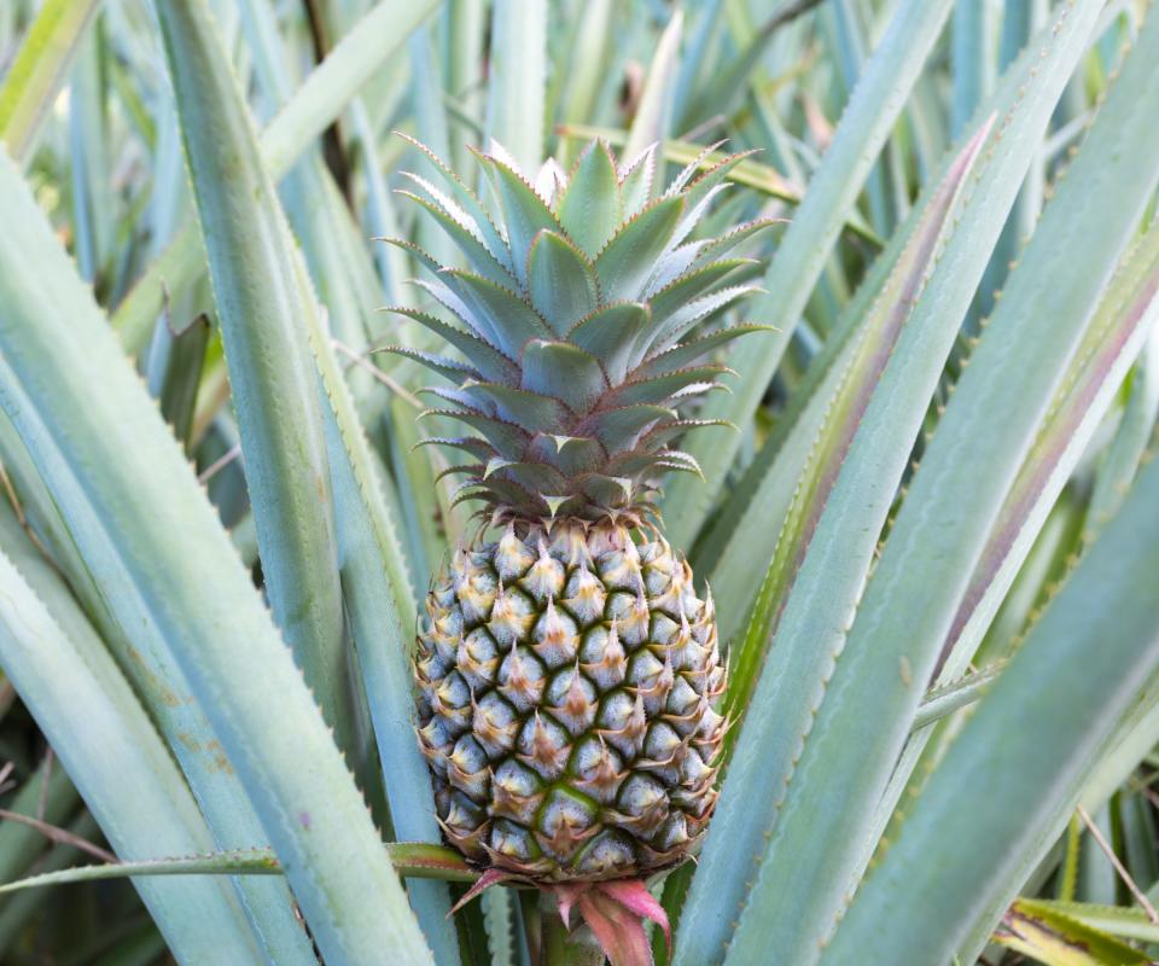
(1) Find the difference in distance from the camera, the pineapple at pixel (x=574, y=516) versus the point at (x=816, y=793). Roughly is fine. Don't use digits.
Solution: Twelve centimetres
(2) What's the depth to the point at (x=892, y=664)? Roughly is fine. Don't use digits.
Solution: Forty-six centimetres
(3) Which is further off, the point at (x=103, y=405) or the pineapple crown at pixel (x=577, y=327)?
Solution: The pineapple crown at pixel (x=577, y=327)
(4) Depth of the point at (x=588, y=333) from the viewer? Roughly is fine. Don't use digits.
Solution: Fifty-eight centimetres
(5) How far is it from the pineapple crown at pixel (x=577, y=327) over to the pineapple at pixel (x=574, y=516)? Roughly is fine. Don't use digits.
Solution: Eight centimetres
